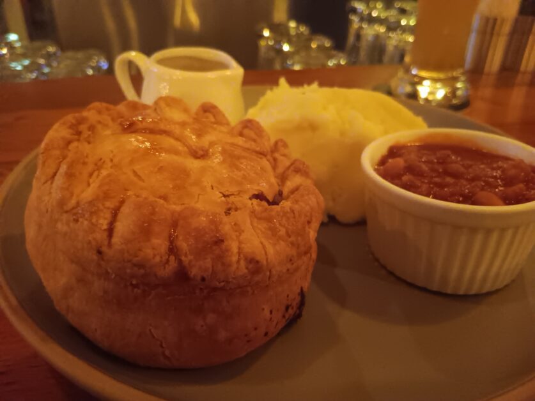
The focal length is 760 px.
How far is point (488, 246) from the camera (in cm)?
35.9
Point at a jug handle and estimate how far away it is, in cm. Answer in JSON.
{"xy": [126, 71], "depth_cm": 46.8}
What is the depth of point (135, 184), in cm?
31.6
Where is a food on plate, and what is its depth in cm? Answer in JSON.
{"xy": [170, 230], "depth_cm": 30.4}
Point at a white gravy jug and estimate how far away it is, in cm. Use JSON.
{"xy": [186, 78], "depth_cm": 42.9}
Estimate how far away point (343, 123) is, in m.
0.414
